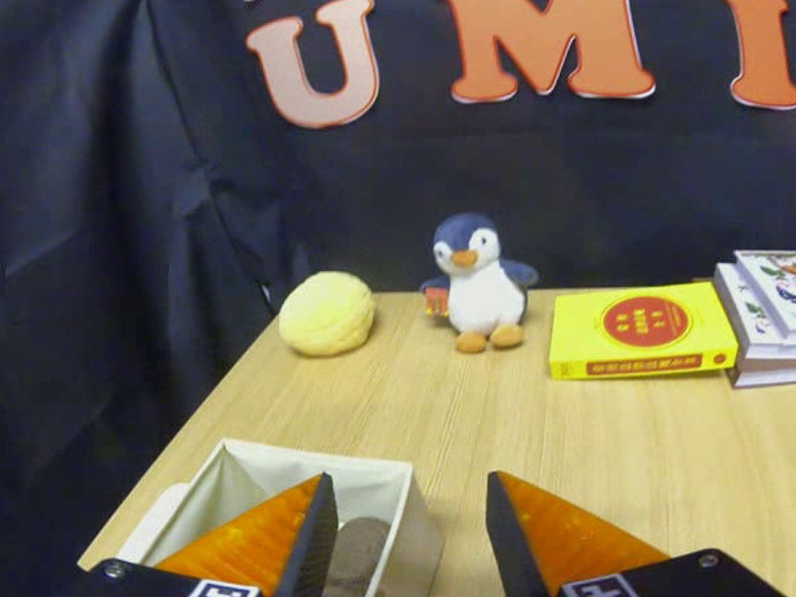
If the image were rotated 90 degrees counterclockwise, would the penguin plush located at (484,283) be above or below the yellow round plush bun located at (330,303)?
above
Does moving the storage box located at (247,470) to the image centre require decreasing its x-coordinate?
no
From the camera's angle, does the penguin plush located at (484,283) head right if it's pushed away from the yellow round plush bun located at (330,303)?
yes
